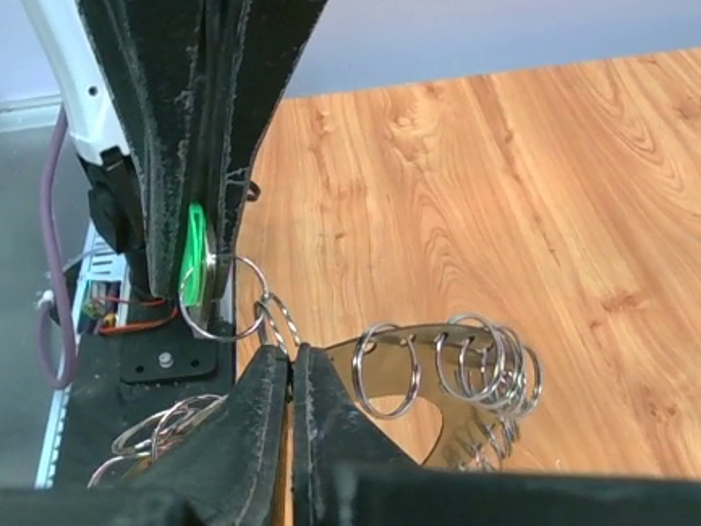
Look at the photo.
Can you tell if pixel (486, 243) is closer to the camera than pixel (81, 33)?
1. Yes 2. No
2.

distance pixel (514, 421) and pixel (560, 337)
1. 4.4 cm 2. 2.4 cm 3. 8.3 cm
3.

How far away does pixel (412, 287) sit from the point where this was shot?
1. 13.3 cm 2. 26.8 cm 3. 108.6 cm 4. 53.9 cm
4.

